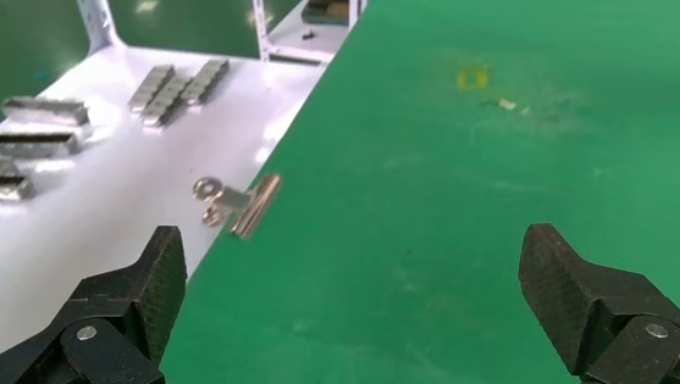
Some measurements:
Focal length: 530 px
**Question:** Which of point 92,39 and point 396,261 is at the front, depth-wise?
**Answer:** Point 396,261 is nearer.

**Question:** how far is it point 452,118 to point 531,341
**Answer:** My estimate is 25.9 cm.

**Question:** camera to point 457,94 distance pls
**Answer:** It's roughly 56.7 cm from the lens.

